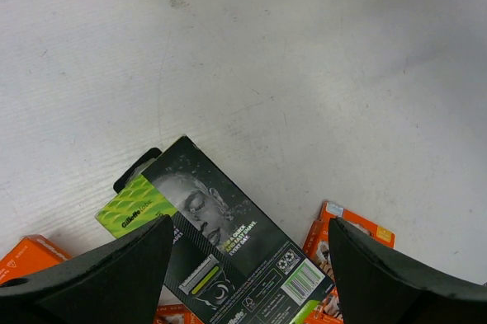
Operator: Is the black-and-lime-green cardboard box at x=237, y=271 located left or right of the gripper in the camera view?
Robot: Left
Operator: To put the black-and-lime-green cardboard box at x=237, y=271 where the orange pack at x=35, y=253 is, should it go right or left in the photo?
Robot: Left
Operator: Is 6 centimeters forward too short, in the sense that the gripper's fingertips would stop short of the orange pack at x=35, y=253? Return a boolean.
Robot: False
